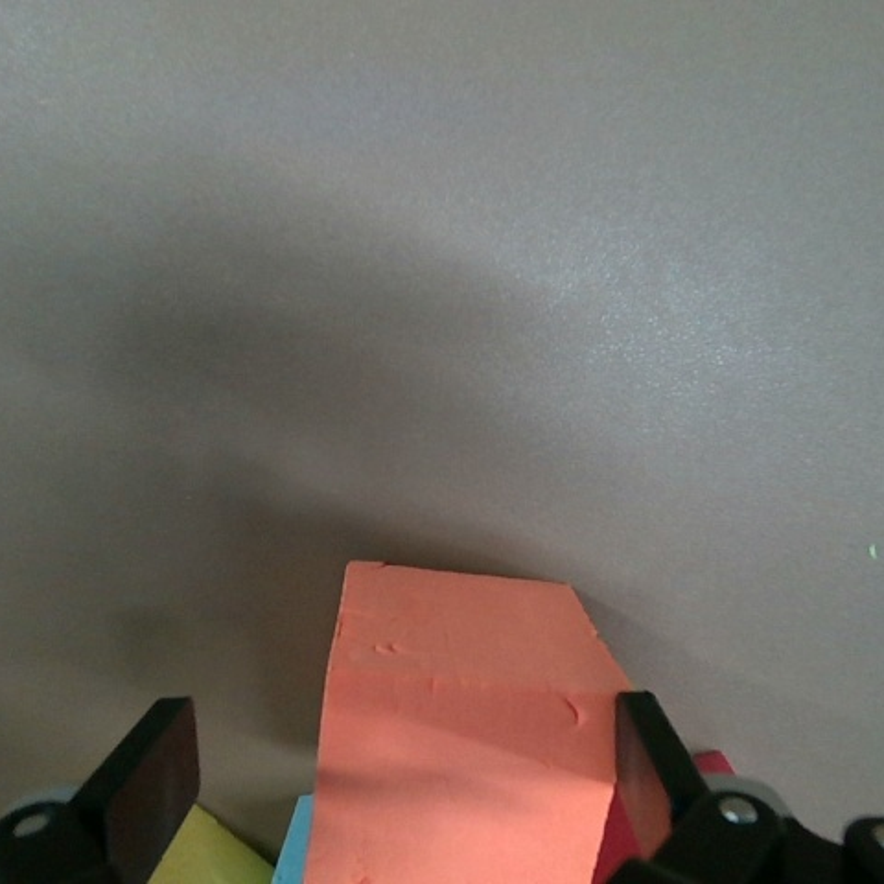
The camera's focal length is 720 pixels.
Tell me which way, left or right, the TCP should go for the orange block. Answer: Right
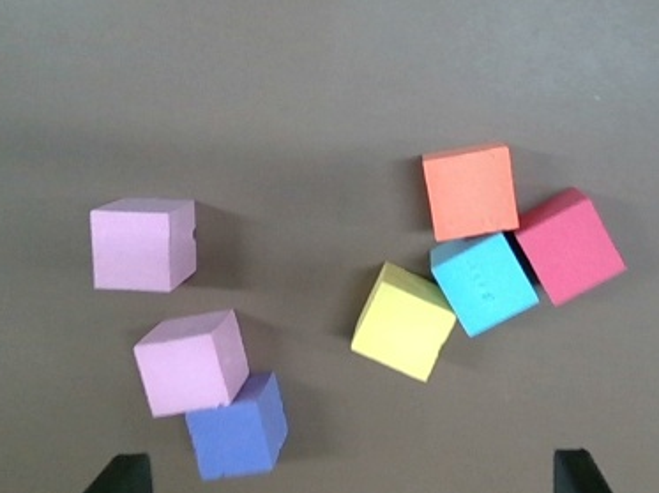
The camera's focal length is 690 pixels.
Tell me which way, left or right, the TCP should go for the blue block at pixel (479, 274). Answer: Right
